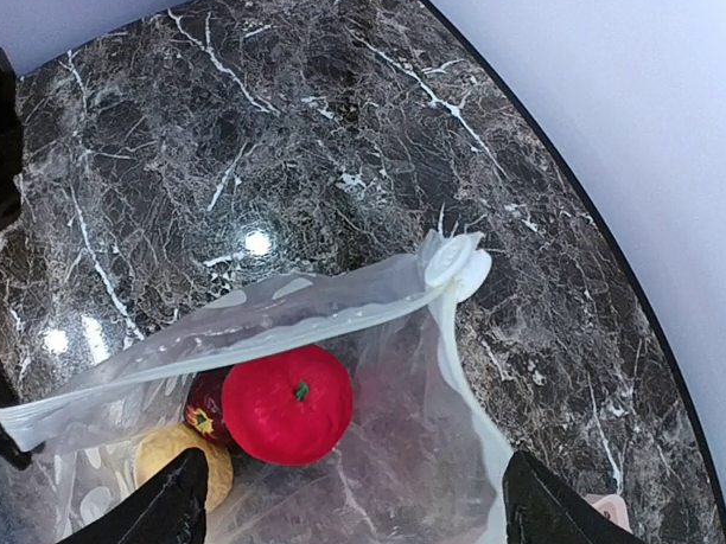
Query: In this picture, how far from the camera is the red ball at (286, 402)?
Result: About 19.9cm.
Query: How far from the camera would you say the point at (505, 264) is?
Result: About 38.5cm.
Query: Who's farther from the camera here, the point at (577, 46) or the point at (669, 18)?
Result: The point at (577, 46).
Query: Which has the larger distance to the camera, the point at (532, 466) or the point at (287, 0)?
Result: The point at (287, 0).
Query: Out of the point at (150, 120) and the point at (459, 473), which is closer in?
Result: The point at (459, 473).
